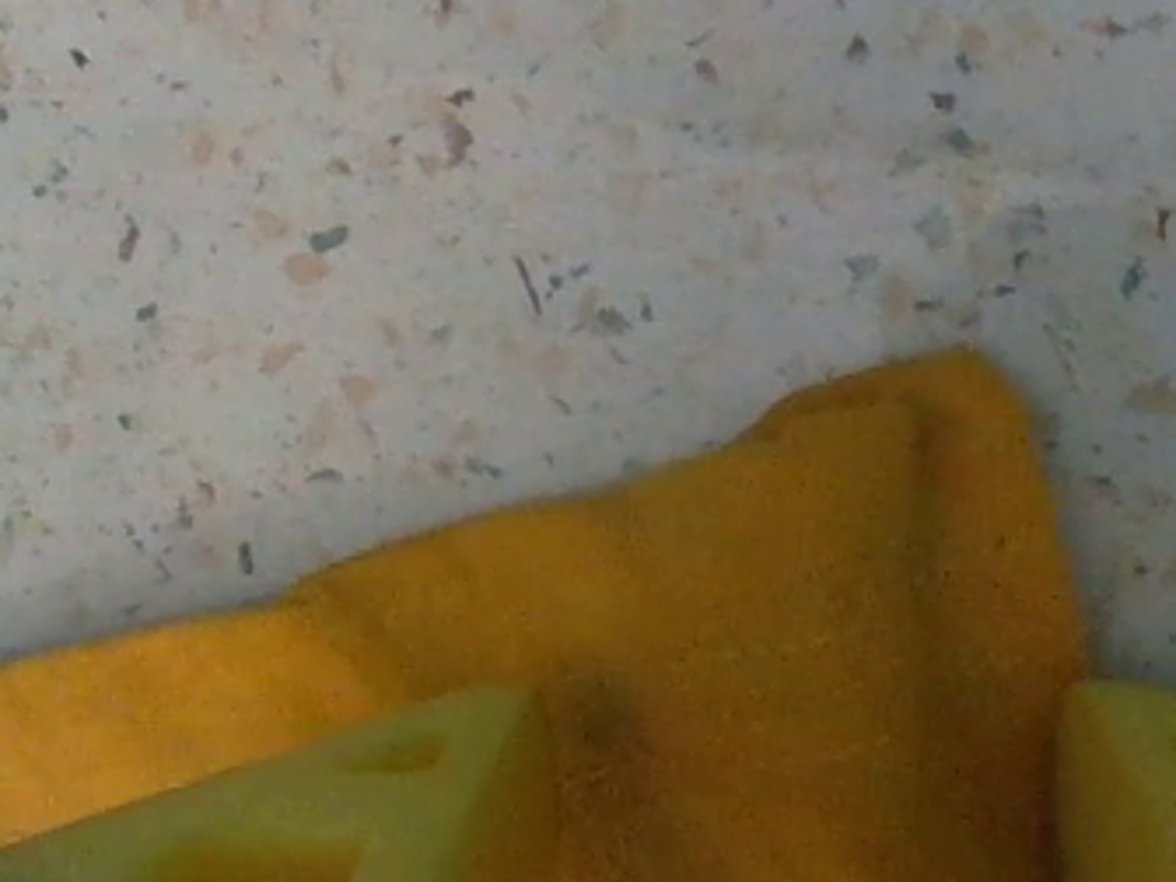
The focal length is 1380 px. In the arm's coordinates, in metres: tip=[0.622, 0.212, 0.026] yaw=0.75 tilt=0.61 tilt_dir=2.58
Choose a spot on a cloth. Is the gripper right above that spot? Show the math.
Cloth: pixel (796, 645)
Going straight down, the gripper lands at: (806, 745)
Gap right in the image ≈ -0.001 m
Gap up in the image ≈ 0.008 m
Image right, in the arm's axes = (cos(yaw), sin(yaw)) = (cos(0.75), sin(0.75)) = (0.732, 0.682)
Image up, in the arm's axes = (-sin(yaw), cos(yaw)) = (-0.682, 0.732)
Move = gap right × image right + gap up × image up = -0.001 × (0.732, 0.682) + 0.008 × (-0.682, 0.732) = (-0.006, 0.005) m
New position = tip + move = (0.622, 0.212) + (-0.006, 0.005) = (0.616, 0.217) m
Distance to move = √((-0.006)² + 0.005²) = 0.008 m
Lined up (within 0.02 m)? 0.008 < 0.02, so yes
